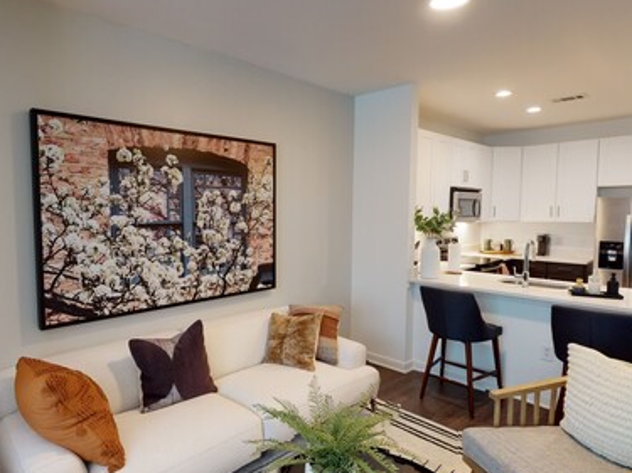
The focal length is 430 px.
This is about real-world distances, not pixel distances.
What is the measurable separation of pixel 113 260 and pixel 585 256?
5941 millimetres

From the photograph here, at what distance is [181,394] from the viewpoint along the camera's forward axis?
2349 millimetres

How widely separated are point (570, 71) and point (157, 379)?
378 cm

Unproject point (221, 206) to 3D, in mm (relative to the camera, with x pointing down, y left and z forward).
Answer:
(-216, 693, 2975)

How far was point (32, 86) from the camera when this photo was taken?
205 centimetres

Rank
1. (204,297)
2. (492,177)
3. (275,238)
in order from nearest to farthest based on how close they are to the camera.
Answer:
(204,297), (275,238), (492,177)

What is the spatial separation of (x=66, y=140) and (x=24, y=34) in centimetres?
57

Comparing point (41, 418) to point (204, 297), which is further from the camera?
point (204, 297)

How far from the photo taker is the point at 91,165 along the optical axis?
224 cm

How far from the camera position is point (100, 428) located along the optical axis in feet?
5.62

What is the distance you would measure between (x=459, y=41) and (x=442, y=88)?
3.67 ft

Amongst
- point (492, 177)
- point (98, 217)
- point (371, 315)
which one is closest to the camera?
point (98, 217)

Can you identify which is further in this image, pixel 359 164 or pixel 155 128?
pixel 359 164

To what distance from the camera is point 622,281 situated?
210 inches

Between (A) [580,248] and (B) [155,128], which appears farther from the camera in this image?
(A) [580,248]

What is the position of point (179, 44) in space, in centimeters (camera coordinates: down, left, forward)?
(-128, 92, 272)

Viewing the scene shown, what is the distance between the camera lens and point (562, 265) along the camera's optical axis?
5800mm

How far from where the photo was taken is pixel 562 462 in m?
1.91

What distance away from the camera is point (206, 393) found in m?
2.45

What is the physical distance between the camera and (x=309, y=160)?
3757mm

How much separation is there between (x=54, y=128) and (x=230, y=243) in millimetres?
1375

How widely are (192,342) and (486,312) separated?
8.04 ft

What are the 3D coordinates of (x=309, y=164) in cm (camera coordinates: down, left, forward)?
(-63, 9, 376)
